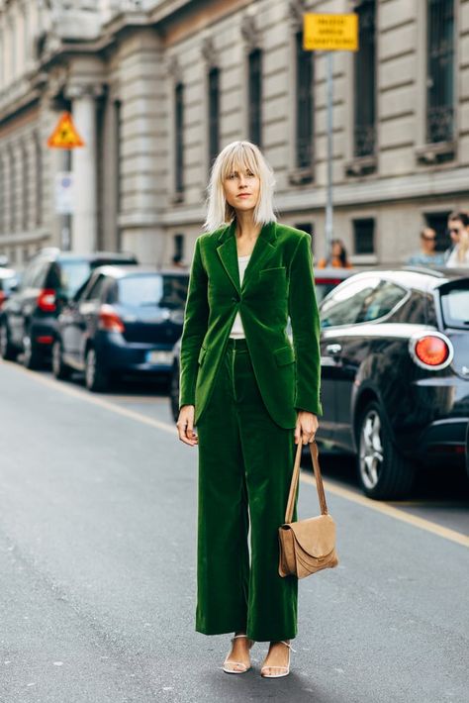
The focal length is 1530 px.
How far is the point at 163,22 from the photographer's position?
37.5m

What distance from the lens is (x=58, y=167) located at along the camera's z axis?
4903 centimetres

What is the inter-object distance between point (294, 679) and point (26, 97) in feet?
173

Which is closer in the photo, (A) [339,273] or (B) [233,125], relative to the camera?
(A) [339,273]

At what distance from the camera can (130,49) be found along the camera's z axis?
3975 cm

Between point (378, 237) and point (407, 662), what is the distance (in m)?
19.5

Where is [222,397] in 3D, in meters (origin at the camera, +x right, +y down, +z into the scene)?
(-0.04, 0.16, 5.21)

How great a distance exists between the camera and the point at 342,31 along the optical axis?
1786 cm

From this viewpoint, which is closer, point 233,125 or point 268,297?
point 268,297

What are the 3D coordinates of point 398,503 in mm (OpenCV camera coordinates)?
(1008, 935, 9430)

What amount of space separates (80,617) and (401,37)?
1884cm

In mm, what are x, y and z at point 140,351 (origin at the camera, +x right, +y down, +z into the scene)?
(-1070, 6, 17344)

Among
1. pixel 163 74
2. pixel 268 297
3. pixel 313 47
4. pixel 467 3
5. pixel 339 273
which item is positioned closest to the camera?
pixel 268 297

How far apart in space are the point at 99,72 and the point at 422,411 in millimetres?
35782

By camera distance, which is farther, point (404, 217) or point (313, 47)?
point (404, 217)

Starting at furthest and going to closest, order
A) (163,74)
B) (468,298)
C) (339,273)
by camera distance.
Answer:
(163,74)
(339,273)
(468,298)

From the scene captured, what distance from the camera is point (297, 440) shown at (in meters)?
5.24

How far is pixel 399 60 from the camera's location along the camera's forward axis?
78.2ft

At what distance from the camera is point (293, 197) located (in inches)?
1120

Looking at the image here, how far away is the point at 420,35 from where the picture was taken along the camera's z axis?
75.8 feet

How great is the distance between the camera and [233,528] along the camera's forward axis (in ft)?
17.3

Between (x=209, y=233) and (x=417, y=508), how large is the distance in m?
4.29

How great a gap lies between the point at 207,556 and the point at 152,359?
12.2 metres
